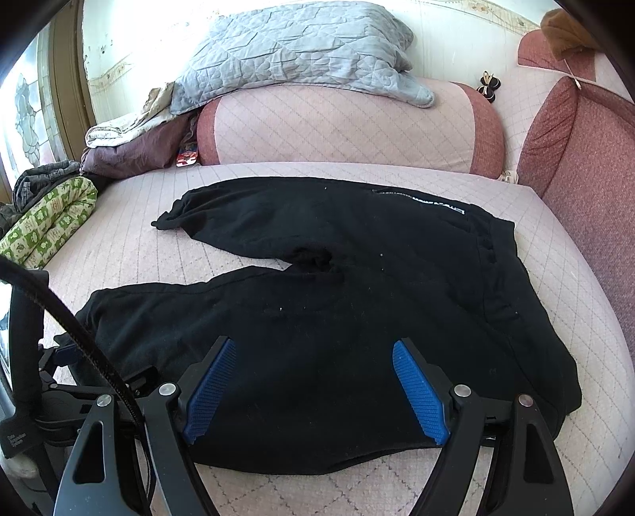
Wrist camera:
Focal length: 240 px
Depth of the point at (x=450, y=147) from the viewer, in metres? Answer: about 0.424 m
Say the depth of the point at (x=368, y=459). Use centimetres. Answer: about 12.0 cm
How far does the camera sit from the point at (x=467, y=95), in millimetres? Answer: about 383 mm
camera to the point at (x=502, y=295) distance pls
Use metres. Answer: about 0.183 m
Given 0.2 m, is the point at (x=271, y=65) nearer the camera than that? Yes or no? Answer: no
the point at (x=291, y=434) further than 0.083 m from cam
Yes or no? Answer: yes
